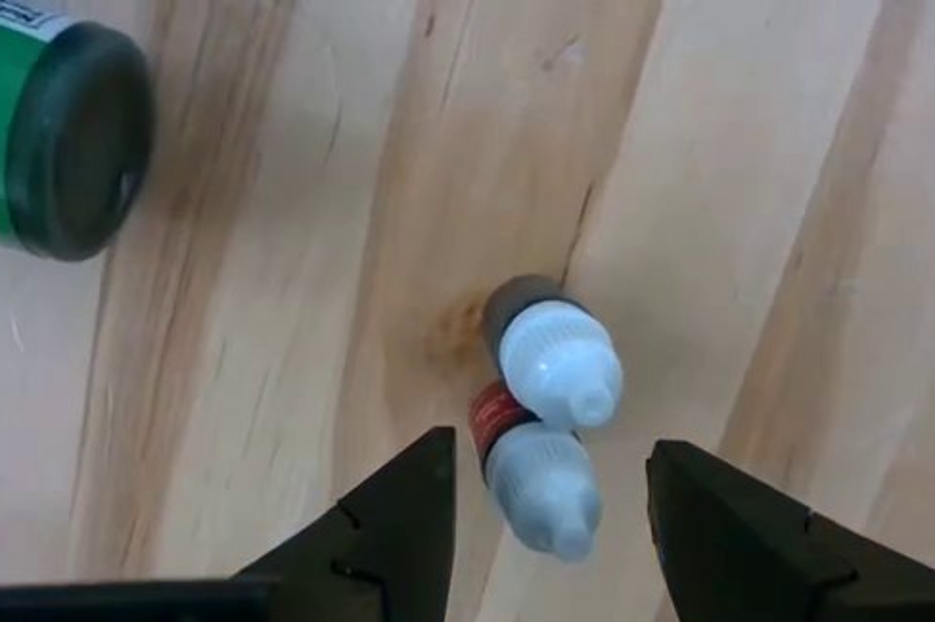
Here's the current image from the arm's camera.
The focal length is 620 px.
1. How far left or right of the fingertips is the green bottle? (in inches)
Looks like 2.7 in to the left.
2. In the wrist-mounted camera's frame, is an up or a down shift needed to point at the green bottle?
Needs to go up.
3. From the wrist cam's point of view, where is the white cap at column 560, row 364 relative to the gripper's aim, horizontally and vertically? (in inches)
Slide 0.1 in to the left and 0.9 in up.
